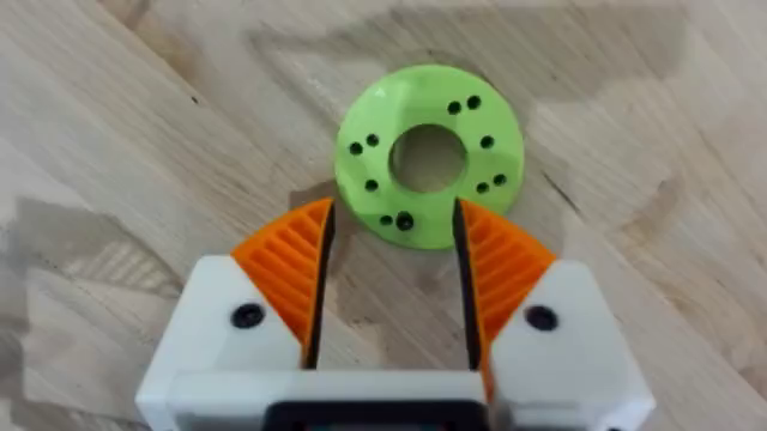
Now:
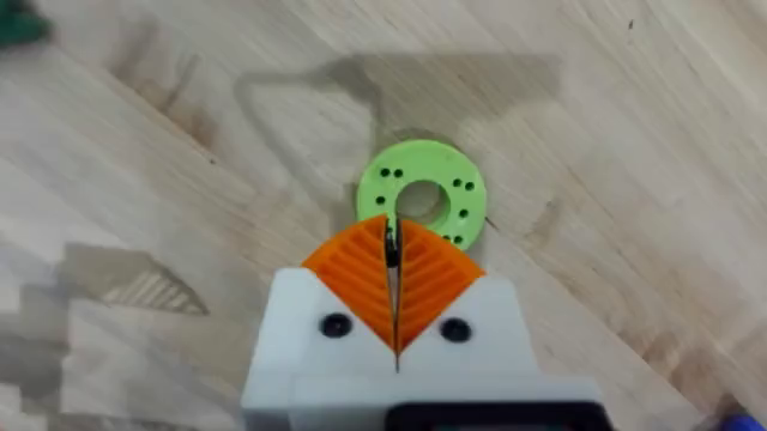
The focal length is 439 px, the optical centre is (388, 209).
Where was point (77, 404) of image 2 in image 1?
[40, 390]
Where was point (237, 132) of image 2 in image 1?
[227, 59]
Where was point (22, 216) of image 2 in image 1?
out of view
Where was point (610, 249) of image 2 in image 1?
[747, 255]
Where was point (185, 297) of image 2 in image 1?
[160, 275]
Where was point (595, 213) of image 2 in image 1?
[731, 201]
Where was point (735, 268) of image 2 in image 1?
out of view
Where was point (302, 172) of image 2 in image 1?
[313, 120]
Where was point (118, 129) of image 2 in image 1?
[73, 50]
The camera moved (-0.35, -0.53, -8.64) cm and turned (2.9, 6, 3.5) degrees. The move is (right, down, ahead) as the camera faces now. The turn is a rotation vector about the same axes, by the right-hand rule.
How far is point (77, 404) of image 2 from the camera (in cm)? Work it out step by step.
Match in image 1: (40, 390)
Lens distortion: small
Without the rotation = (40, 390) rotated by (-2.9, -6, -3.5) degrees = (-38, 461)
Disparity in x = -38 - 77 = -115 px
Pixels from centre = -38 - 388 = -426 px
Depth = (focal length * move right - pixels from centre * move ahead) / disparity = (439 * (-0.35) - (-426) * (-8.64)) / (-115) = (-153.65 - 3680.64) / (-115) = -3834.29 / (-115) = 33.3 cm
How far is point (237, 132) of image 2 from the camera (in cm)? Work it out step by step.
Match in image 1: (227, 59)
Lens distortion: small
Without the rotation = (227, 59) rotated by (-2.9, -6, -3.5) degrees = (167, 89)
Disparity in x = 167 - 237 = -70 px
Pixels from centre = 167 - 388 = -221 px
Depth = (focal length * move right - pixels from centre * move ahead) / disparity = (439 * (-0.35) - (-221) * (-8.64)) / (-70) = (-153.65 - 1909.44) / (-70) = -2063.09 / (-70) = 29.5 cm
